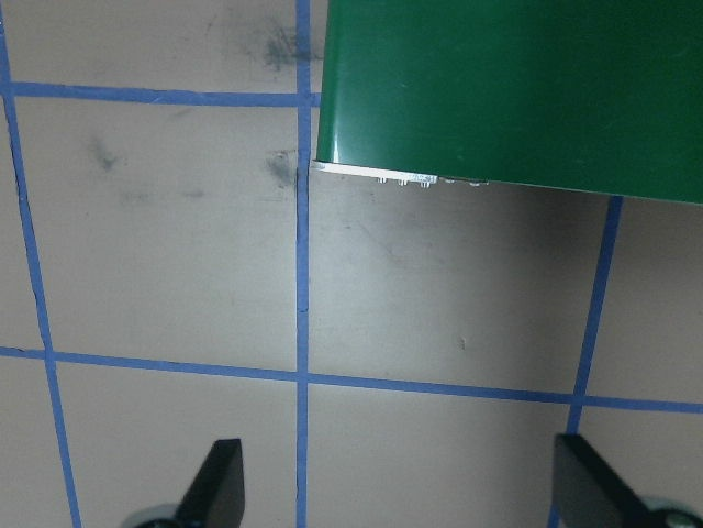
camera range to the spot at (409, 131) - 31.2 cm
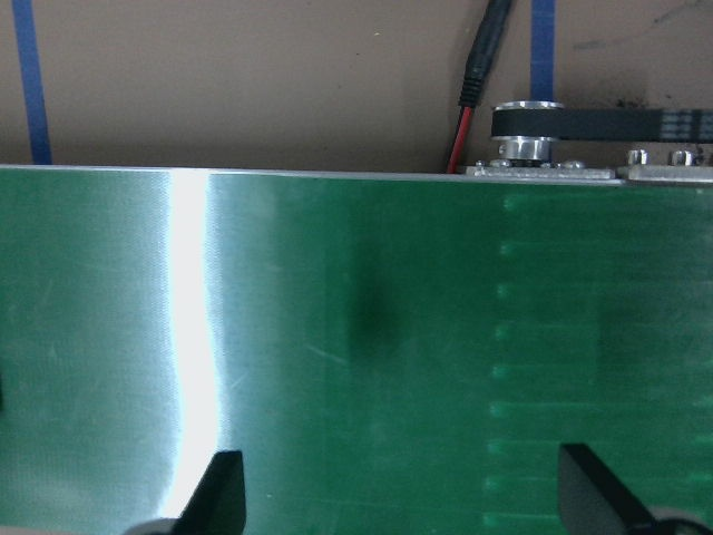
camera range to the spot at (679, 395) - 18.5 cm
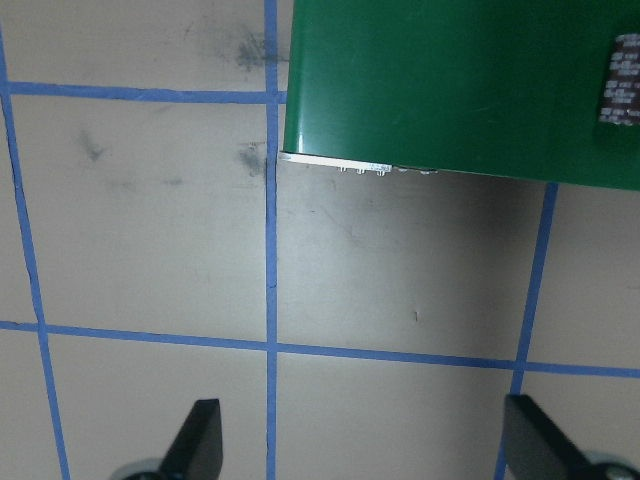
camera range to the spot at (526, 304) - 42.6 cm
